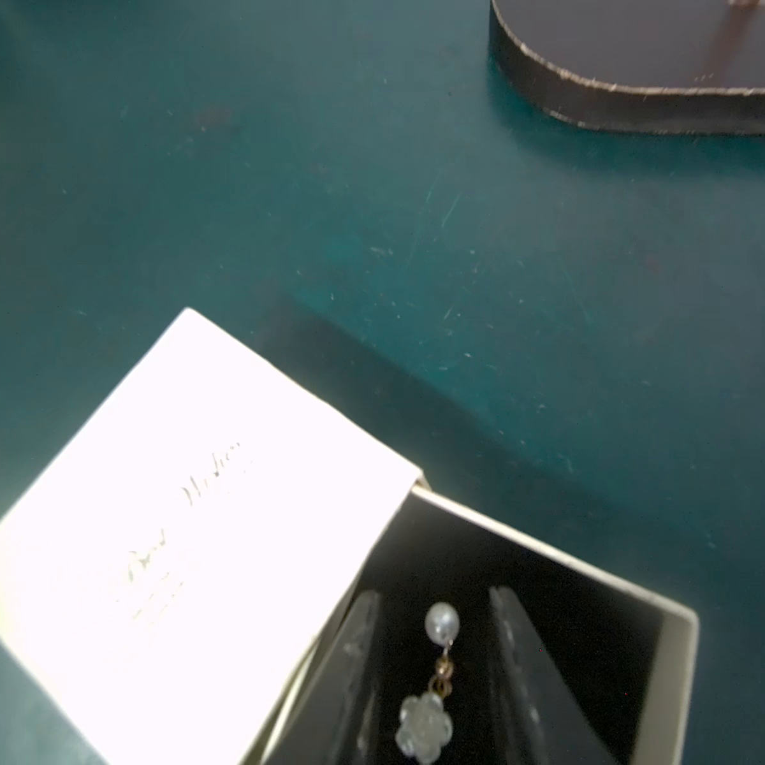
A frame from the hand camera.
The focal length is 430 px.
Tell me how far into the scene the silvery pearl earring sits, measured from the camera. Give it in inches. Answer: Maybe 3.8 in.
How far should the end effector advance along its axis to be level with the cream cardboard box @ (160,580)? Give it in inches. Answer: 0.2 in along the approach axis.
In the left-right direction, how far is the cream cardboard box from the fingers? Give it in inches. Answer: 2.4 in left, more or less.
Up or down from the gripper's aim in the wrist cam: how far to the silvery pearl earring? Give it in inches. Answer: Target offset 0.8 in down.
